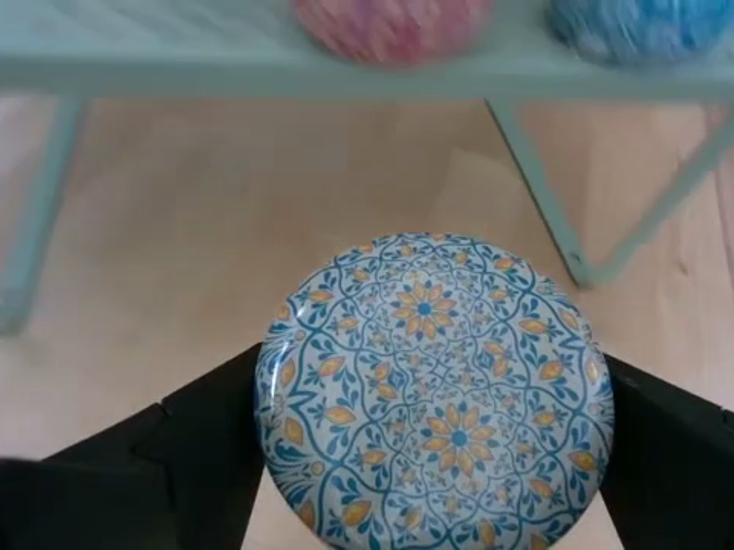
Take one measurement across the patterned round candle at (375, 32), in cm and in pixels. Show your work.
Real size ~ 4.5 cm
Edge pixels: (311, 32), (474, 32)
Size in the image = 474 - 311 = 163 px
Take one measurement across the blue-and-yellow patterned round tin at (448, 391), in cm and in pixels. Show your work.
Real size ~ 6.0 cm
Edge pixels: (257, 391), (610, 391)
Size in the image = 610 - 257 = 353 px
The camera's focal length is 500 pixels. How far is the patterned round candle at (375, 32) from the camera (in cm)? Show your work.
Depth = focal length * real size / size in the image = 500 * 4.5 / 163 = 13.8 cm
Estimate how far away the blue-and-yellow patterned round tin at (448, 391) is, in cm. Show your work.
Depth = focal length * real size / size in the image = 500 * 6.0 / 353 = 8.5 cm
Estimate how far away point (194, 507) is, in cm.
6.8
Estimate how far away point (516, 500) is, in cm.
7.8
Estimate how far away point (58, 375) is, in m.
0.214
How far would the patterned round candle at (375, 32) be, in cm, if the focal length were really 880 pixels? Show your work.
Depth = focal length * real size / size in the image = 880 * 4.5 / 163 = 24.3 cm
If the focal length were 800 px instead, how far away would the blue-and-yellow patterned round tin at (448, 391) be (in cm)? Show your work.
Depth = focal length * real size / size in the image = 800 * 6.0 / 353 = 13.6 cm
